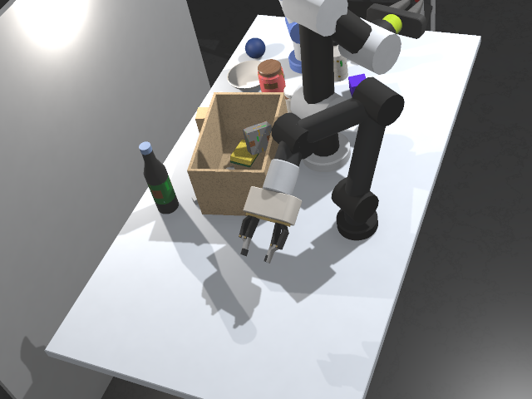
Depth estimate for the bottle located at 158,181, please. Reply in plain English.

190 centimeters from the camera.

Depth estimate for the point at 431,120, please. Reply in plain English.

207 centimeters from the camera.

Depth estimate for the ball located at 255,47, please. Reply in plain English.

234 centimeters from the camera.

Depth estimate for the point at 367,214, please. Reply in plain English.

178 centimeters from the camera.

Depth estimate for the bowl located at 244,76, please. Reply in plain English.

234 centimeters from the camera.

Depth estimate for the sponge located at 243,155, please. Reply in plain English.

203 centimeters from the camera.

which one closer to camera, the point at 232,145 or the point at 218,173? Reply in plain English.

Should be the point at 218,173.

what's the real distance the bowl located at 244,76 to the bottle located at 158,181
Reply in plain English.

The distance is about 59 centimeters.

